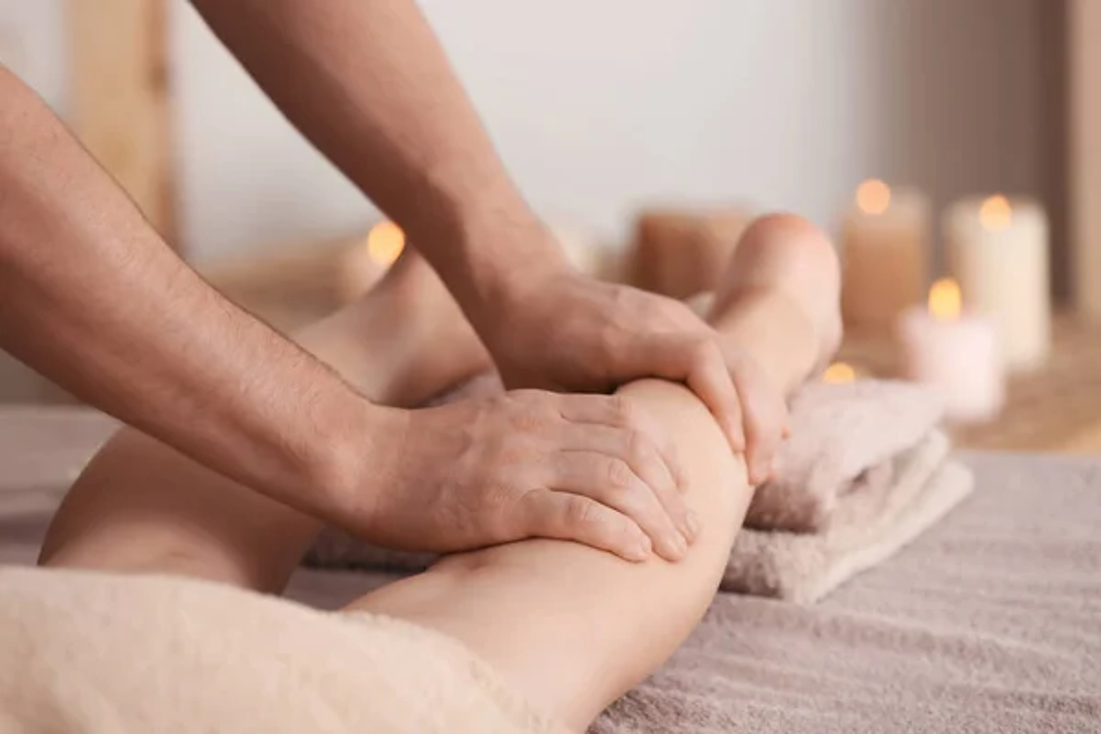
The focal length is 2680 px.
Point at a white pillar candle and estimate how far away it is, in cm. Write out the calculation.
Position in the image: (1004, 272)
Edge pixels: (982, 200), (1034, 366)
Span in the image = √((1034 − 982)² + (366 − 200)²) = 174 px
Actual span ≈ 15.5 cm
Distance = focal length × actual span ÷ span in the image = 2680 × 15.5 ÷ 174 = 238.7 cm
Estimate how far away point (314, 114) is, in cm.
168.7
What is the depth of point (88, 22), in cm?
249.0
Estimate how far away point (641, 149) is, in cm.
286.4
